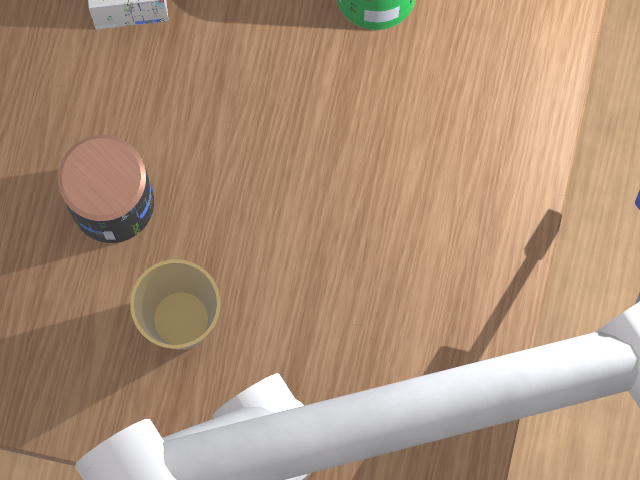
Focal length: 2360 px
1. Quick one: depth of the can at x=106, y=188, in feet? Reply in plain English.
I'd say 6.5 ft.
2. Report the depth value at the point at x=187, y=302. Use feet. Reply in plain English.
Roughly 6.8 ft from the viewpoint.
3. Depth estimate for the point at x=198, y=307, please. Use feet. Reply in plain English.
The point at x=198, y=307 sits about 6.8 ft away.
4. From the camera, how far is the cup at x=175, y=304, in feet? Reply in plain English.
Somewhere near 6.8 ft.
